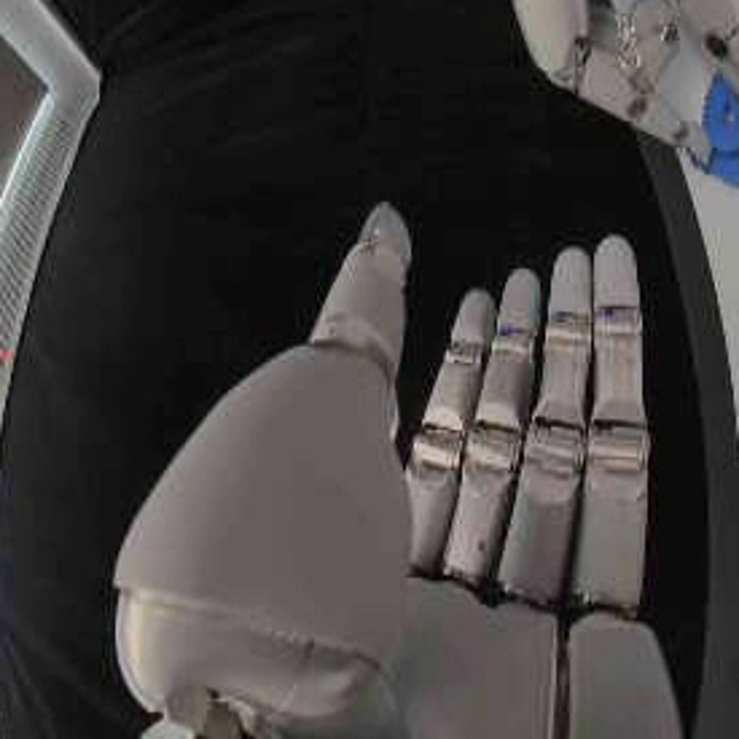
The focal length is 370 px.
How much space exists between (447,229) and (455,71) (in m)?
0.422

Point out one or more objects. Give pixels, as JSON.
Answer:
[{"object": "gear", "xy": [737, 122]}]

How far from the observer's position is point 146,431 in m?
0.780

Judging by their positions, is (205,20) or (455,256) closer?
(455,256)

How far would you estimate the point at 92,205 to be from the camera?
1.086 m

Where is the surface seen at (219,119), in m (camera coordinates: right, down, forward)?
(-0.481, -0.643, 0.999)

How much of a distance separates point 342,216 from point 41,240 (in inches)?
54.73

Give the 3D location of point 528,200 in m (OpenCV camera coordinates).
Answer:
(0.337, -0.287, 0.698)

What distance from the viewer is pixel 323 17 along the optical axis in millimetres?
1017

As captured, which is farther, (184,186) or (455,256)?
(184,186)

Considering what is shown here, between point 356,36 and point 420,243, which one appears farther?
point 356,36

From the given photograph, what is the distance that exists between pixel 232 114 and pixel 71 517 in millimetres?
1079

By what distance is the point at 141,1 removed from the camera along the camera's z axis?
1024 millimetres

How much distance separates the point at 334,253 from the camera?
0.770 metres

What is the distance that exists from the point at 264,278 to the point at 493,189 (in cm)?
53.5

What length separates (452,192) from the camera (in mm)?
744

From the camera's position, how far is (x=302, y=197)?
83.5cm

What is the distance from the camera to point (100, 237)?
3.336 ft
